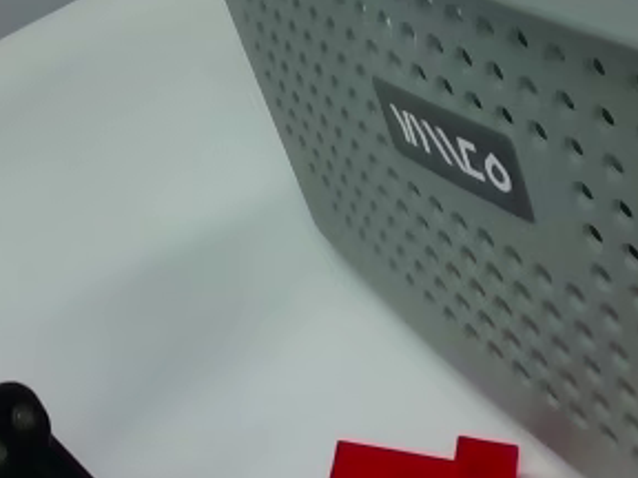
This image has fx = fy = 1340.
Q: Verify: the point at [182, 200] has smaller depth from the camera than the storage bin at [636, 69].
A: no
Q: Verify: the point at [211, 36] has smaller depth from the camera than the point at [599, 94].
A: no
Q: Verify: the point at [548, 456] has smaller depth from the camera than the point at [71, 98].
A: yes
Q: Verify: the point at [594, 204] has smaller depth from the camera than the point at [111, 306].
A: yes
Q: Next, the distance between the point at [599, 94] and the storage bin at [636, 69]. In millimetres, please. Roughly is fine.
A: about 13 mm
